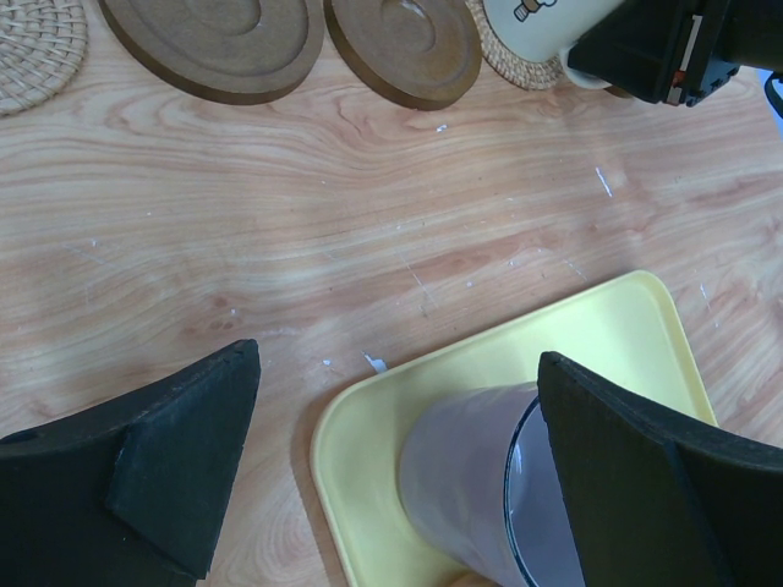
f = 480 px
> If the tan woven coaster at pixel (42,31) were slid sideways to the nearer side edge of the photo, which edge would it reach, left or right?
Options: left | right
left
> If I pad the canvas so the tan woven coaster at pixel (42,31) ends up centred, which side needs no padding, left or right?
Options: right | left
right
